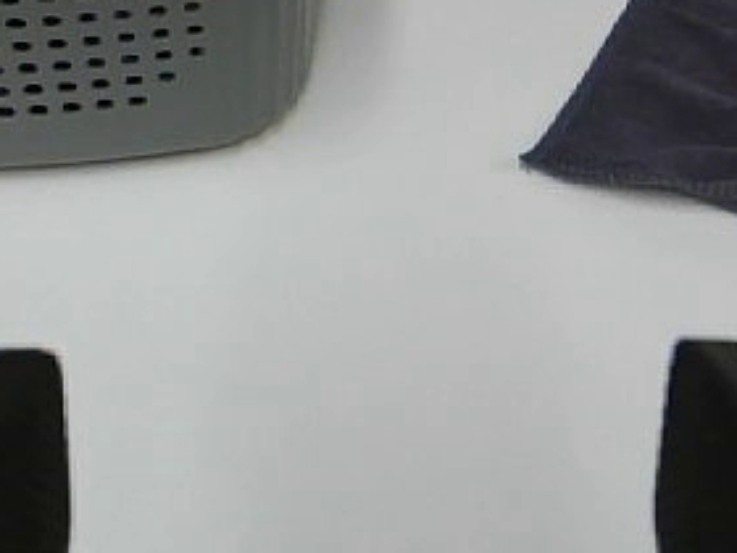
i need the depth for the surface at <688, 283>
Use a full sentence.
The distance from the camera to the surface at <688, 283> comes out to 16.8 in.
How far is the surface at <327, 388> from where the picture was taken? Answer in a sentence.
The z-distance from the camera to the surface at <327, 388> is 15.8 in.
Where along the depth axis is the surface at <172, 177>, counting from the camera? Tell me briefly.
The scene depth at the surface at <172, 177> is 17.4 in.
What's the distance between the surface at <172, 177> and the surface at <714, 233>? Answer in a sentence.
The actual distance between the surface at <172, 177> and the surface at <714, 233> is close to 7.2 in.
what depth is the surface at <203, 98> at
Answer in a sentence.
The picture puts the surface at <203, 98> at a depth of 16.5 in.
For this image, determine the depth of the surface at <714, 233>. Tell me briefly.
The depth of the surface at <714, 233> is 17.3 in.
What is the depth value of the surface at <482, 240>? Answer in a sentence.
From the lens, the surface at <482, 240> is about 17.1 in away.
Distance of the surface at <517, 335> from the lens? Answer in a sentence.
The estimated depth of the surface at <517, 335> from the camera is 16.3 in.
